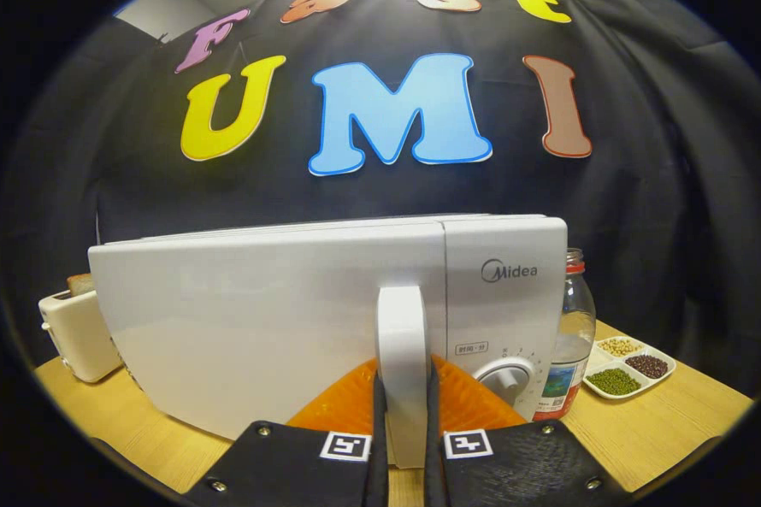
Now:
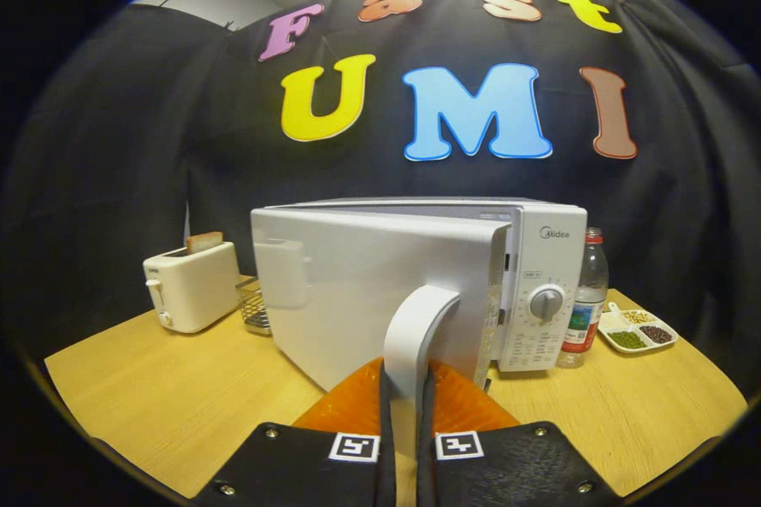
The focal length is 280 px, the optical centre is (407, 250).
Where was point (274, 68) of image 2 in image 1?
[185, 80]
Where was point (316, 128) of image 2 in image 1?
[214, 144]
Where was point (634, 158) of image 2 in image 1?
[589, 156]
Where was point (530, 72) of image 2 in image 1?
[463, 61]
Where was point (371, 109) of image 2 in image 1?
[274, 117]
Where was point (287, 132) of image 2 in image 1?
[185, 151]
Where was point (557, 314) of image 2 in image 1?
[528, 395]
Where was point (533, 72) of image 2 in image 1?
[467, 61]
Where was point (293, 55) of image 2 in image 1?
[207, 64]
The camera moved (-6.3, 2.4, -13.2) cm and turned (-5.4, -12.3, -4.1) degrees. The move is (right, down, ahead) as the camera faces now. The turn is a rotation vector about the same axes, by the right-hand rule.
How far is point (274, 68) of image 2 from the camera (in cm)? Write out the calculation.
In image 1: (185, 80)
Lens distortion: too large to triangulate
Depth ≈ 67.4 cm
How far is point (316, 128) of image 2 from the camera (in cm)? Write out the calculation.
In image 1: (214, 144)
Lens distortion: too large to triangulate
Depth ≈ 67.5 cm
